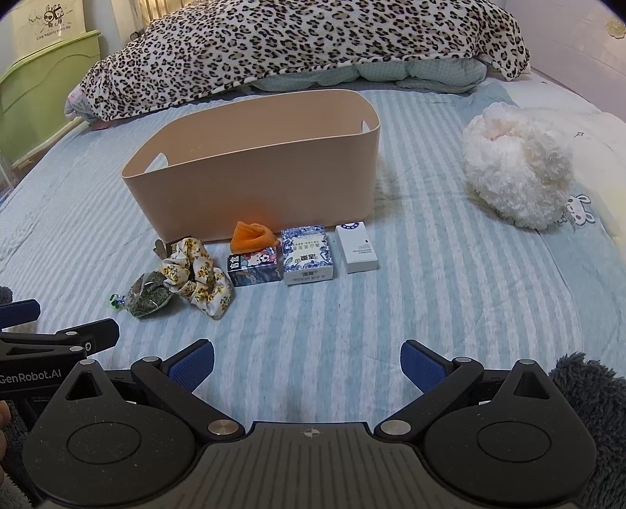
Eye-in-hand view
How far does the white fluffy toy @ (515, 172) lie from the point of view of this shot? A rough figure will do.
about 27 centimetres
How far does the beige plastic bin @ (254, 184) lie from the point of view of this shot? A rough figure will do.
about 29 centimetres
What's the depth to the blue-white box @ (306, 255)? A rough figure will do.
about 28 centimetres
what depth is the floral scrunchie @ (198, 275) at
A rough figure will do.
about 27 centimetres
Do you think the orange cloth @ (250, 234) or the leopard-print blanket @ (297, 43) is closer to the camera?
the orange cloth
Find the depth of the cartoon box @ (256, 266). A rough figure will do.
about 28 centimetres
